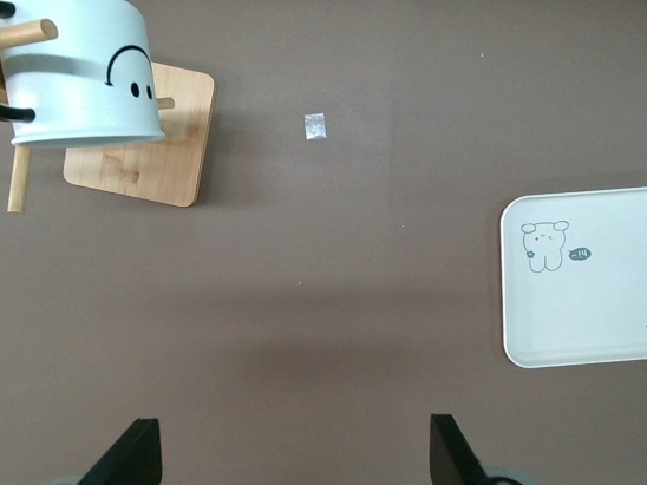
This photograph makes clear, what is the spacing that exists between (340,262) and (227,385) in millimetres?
218

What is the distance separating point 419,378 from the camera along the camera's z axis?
1.931 ft

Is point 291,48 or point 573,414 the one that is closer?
point 291,48

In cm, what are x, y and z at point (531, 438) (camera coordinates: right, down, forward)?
(27.8, 26.1, 59.6)

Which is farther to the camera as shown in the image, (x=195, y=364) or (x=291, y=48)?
(x=195, y=364)

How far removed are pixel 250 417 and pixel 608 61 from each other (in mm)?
630

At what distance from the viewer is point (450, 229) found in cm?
57.1

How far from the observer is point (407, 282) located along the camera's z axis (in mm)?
577

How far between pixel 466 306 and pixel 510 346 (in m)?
0.078

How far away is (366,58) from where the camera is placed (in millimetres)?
552

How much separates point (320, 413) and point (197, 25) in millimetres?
506

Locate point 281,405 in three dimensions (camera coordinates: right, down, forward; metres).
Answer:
(-0.055, 0.213, 0.592)

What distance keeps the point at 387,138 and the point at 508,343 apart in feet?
0.995

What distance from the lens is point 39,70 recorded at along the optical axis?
26.4cm

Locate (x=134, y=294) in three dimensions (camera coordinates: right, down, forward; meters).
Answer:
(-0.240, 0.066, 0.579)

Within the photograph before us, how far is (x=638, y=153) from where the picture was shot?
22.14 inches

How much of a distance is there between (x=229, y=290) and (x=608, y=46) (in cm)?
55.1

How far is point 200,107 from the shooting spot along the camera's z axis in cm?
55.0

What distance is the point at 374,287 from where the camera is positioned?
578mm

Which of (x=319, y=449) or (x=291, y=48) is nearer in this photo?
(x=291, y=48)

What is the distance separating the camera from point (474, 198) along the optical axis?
568 mm
